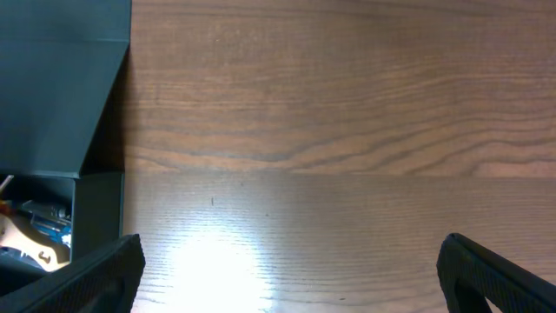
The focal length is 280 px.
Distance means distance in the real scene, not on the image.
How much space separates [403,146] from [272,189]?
0.560 ft

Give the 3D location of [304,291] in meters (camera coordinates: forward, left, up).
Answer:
(0.356, -0.037, -0.173)

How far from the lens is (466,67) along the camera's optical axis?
0.340 meters

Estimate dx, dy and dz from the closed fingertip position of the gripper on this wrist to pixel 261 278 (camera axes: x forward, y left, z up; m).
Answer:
(0.264, 0.018, -0.122)

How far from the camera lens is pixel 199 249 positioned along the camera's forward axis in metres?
0.362

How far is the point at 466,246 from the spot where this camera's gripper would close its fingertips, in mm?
58

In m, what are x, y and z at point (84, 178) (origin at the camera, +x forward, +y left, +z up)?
(0.290, 0.198, -0.024)

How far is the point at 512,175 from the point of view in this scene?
0.340 m

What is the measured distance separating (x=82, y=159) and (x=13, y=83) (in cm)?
15.2

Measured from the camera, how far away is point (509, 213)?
341 mm

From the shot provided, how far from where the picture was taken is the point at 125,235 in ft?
1.202

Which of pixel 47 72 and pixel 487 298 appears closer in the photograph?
pixel 487 298

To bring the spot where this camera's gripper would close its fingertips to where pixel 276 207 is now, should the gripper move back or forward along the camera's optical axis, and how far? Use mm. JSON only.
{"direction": "forward", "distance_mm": 261}

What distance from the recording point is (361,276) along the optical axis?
0.352 metres

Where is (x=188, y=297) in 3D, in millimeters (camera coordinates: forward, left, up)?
(365, 114, -185)

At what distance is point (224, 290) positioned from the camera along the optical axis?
1.187ft

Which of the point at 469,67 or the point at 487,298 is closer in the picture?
the point at 487,298

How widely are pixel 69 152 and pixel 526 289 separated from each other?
1.162 ft

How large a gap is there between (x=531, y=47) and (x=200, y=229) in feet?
1.518

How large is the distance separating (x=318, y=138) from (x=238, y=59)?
0.462 feet

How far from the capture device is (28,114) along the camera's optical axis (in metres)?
0.313

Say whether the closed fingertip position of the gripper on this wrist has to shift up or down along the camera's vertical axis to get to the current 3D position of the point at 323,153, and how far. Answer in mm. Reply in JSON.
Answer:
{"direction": "up", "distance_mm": 37}

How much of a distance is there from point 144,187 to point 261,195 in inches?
5.97

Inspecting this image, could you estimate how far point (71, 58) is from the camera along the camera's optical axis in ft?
1.144

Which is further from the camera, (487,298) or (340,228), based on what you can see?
(340,228)
